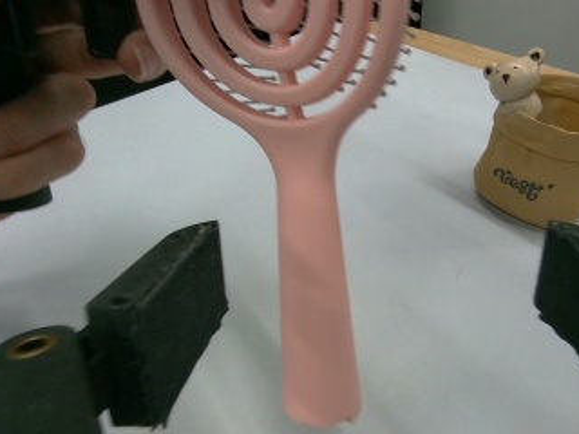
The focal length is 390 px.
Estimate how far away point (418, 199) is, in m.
0.299
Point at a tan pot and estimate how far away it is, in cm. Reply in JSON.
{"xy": [554, 149], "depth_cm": 22.1}
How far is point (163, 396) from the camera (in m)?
0.068
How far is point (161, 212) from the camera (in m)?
0.316
